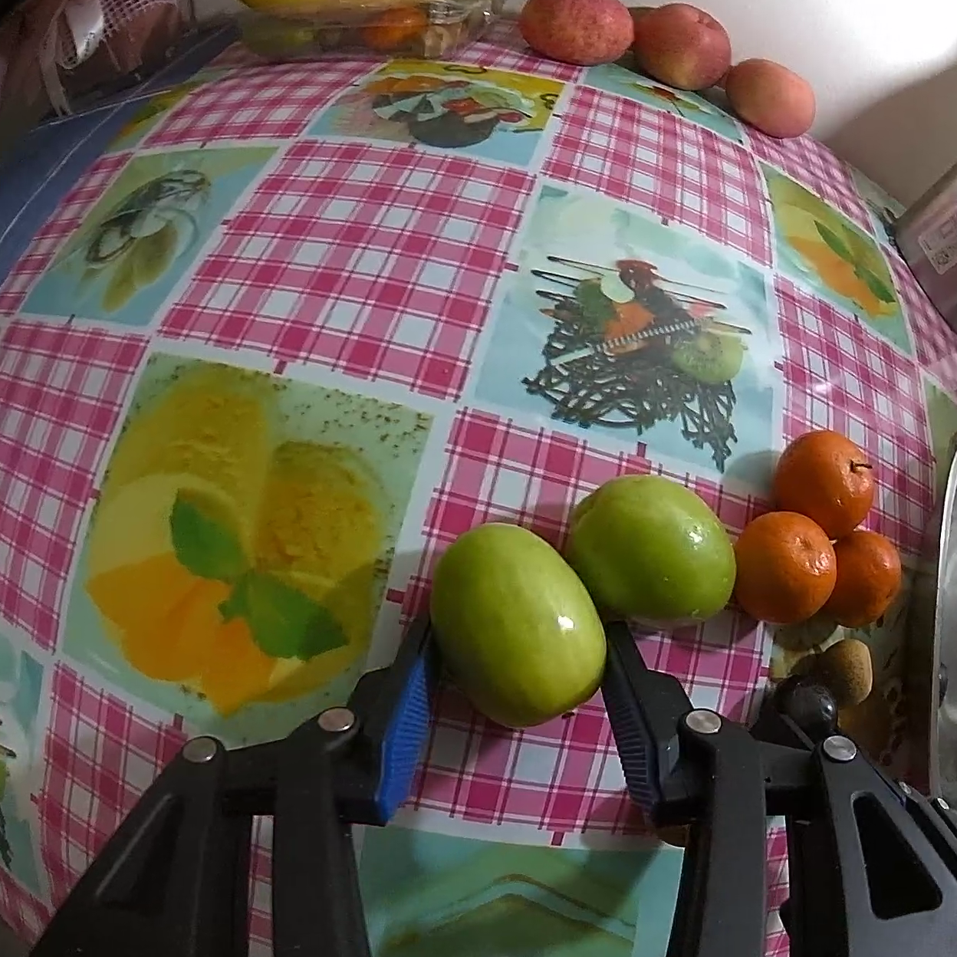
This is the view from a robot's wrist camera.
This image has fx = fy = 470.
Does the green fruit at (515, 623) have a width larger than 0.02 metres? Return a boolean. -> True
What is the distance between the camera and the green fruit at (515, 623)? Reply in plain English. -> About 0.098 metres from the camera.
